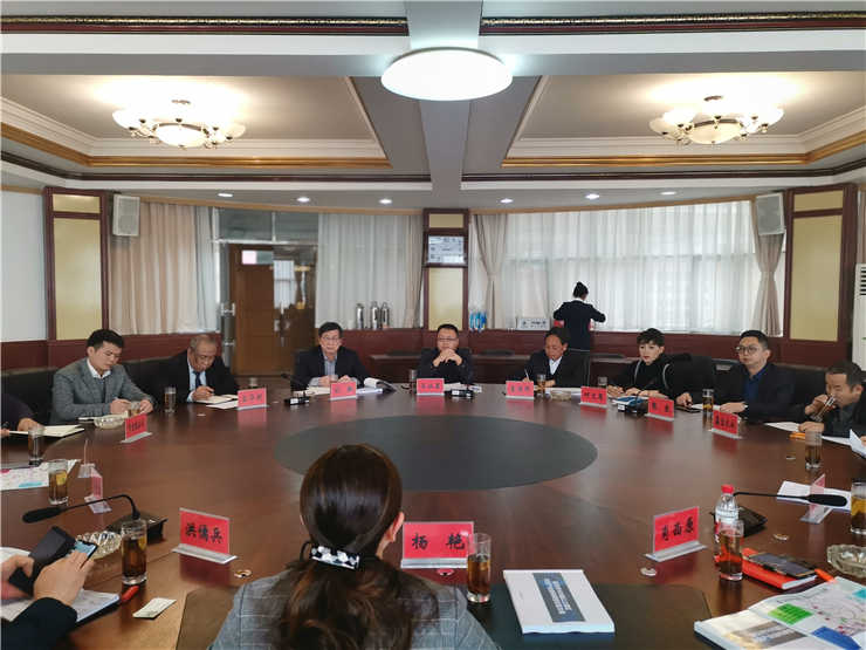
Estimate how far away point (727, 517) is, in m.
1.851
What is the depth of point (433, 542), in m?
1.903
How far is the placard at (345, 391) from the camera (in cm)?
478.8
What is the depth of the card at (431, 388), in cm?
510.2
